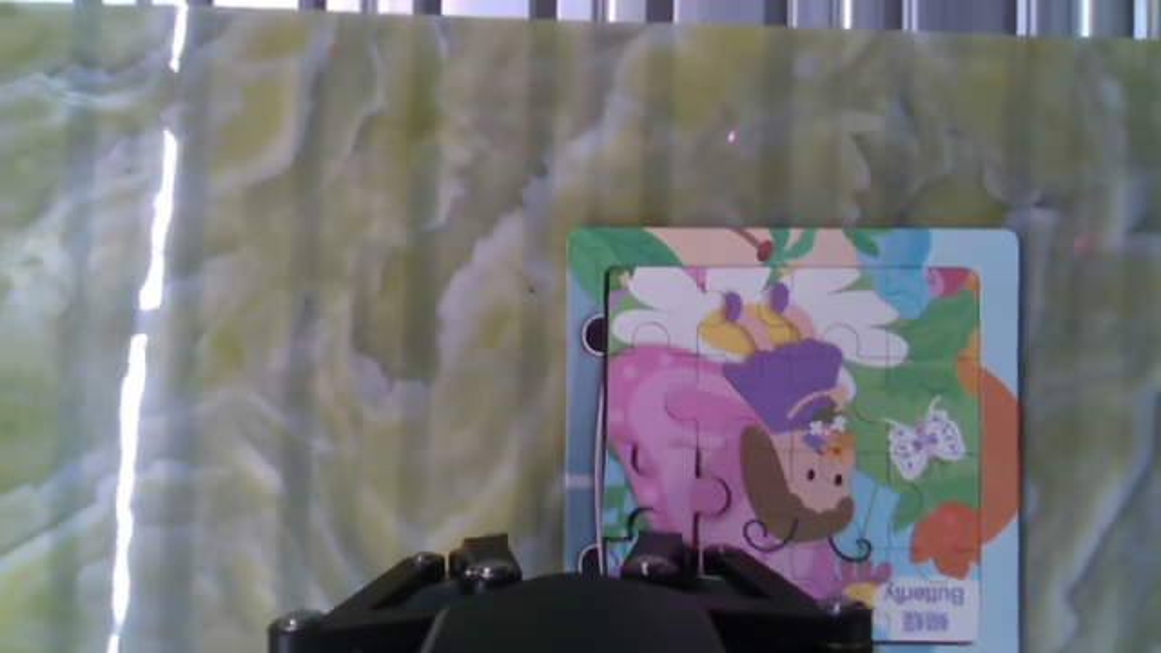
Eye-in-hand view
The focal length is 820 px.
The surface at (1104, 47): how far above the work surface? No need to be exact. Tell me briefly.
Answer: It's 0 cm up.
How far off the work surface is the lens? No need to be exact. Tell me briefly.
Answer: It's 28 cm up.
